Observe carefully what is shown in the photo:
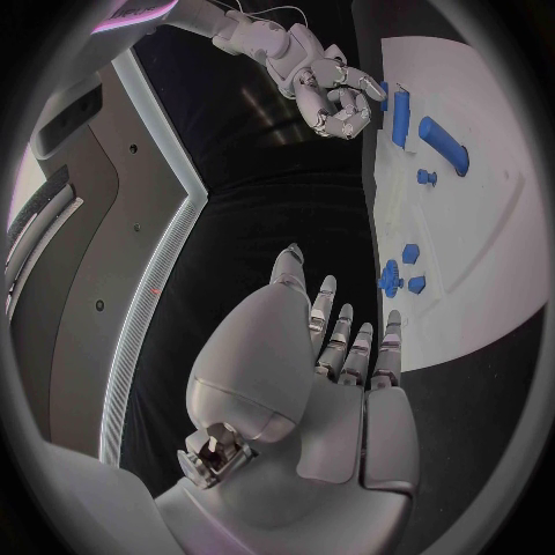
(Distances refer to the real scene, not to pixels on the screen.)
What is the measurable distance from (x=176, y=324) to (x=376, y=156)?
141.4 cm

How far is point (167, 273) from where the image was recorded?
1.352 m

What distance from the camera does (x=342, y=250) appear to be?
804 millimetres

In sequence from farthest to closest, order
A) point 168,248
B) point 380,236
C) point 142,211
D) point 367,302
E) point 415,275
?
point 168,248, point 142,211, point 367,302, point 380,236, point 415,275

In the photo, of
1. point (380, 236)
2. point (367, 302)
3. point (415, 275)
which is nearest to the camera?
point (415, 275)

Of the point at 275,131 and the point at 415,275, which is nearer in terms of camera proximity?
the point at 415,275

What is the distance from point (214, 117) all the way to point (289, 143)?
0.697 m

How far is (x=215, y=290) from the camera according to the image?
1044mm

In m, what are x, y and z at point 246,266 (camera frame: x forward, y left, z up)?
(1.019, 0.211, 0.067)

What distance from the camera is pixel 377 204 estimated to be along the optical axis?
1.127 feet

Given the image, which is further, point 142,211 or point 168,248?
point 168,248

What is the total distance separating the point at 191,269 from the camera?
4.141ft

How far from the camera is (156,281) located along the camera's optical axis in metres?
1.268

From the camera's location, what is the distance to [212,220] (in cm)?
146.7

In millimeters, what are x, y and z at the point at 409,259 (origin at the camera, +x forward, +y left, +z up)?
(157, -166, 20)

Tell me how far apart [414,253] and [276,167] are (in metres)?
1.366

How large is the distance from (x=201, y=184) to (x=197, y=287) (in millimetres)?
1189

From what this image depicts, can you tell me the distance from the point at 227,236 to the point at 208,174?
881 mm

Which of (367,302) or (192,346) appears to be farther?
(192,346)

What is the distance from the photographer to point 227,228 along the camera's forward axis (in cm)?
129.4

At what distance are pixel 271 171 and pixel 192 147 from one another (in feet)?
3.079

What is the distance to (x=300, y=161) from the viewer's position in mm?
1137

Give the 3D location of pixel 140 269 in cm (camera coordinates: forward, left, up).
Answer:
(114.4, 131.1, 7.0)
